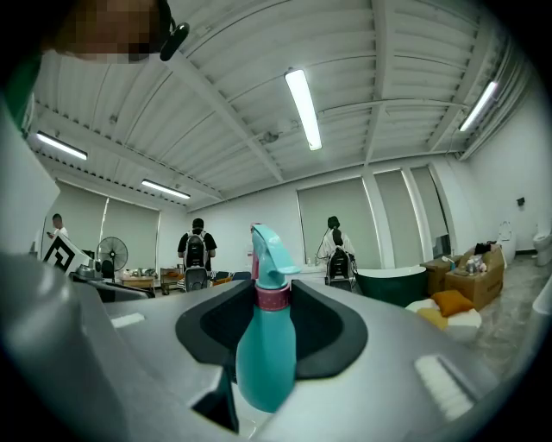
The camera sees the surface at (197, 213) at a depth of 429 cm.
The camera sees the surface at (264, 184) at a depth of 309 cm.
The camera sees the surface at (343, 155) at a depth of 235 cm.
The camera sees the surface at (177, 268) at a depth of 350 cm.
The camera sees the surface at (325, 133) at a depth of 184 cm.
